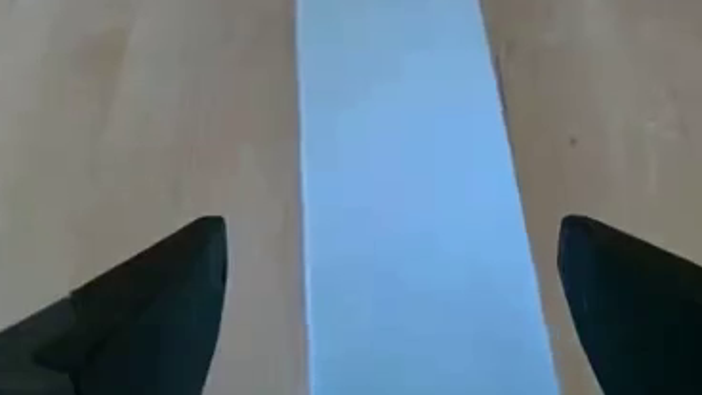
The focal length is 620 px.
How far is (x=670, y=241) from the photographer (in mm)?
195

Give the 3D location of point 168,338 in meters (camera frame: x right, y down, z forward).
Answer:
(-0.024, 0.018, 0.082)

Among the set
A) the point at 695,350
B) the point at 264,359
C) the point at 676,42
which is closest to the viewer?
the point at 695,350

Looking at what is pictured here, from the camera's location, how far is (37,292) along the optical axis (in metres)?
0.174

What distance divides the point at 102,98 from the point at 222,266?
12.1 centimetres

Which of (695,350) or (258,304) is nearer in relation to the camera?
(695,350)

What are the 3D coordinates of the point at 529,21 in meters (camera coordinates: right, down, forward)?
(0.065, -0.064, 0.225)

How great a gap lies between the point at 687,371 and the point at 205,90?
164mm

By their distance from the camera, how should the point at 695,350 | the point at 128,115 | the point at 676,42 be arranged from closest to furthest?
the point at 695,350
the point at 128,115
the point at 676,42

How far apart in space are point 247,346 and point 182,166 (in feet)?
0.192

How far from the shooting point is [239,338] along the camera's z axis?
0.174 metres

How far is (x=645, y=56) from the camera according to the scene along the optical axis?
0.223 metres

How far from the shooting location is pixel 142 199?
0.613ft

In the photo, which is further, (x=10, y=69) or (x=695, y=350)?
(x=10, y=69)

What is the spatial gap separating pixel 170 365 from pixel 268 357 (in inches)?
3.62

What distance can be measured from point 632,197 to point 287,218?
0.360ft

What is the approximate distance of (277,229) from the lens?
0.613 feet

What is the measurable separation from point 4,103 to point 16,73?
1.2 cm

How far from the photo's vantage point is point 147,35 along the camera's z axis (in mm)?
210

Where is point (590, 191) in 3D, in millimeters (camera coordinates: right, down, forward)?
(76, -2, 200)

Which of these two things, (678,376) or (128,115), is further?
(128,115)

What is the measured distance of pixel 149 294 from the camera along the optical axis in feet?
0.253

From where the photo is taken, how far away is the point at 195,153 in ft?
0.637
